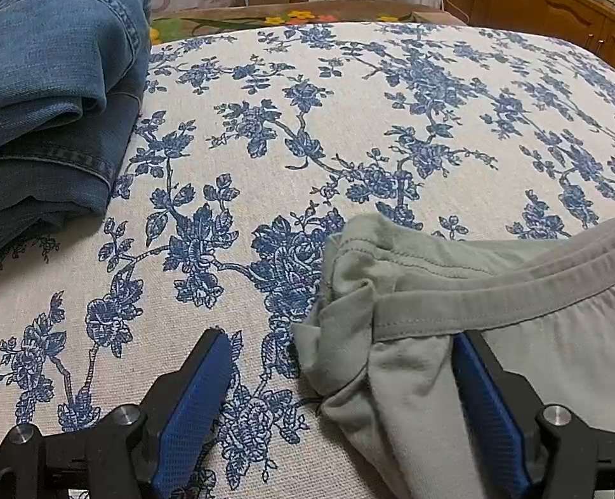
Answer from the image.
Prompt: whether the pants at (553, 342) is farther from the viewer than pixel (312, 201)
Write 1 for yes and 0 for no.
Response: 0

Prompt: Give me the range from the camera to pixel (596, 409). Measure in mm.
Response: 97 mm

Prompt: Verify: pixel (221, 40) has smaller depth from the camera than pixel (329, 316). Write 1 for yes and 0 for no.
Response: 0

Prompt: Say the depth of pixel (267, 487). Measure in mm.
Response: 98 mm

